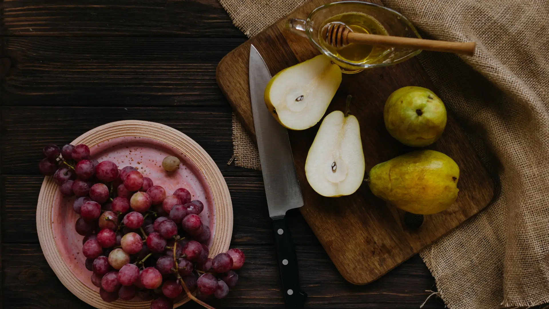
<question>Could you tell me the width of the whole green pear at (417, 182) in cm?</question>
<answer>6.6 centimetres.</answer>
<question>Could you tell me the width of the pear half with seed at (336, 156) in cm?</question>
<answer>6.2 centimetres.</answer>
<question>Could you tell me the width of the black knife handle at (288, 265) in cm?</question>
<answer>2.1 centimetres.</answer>
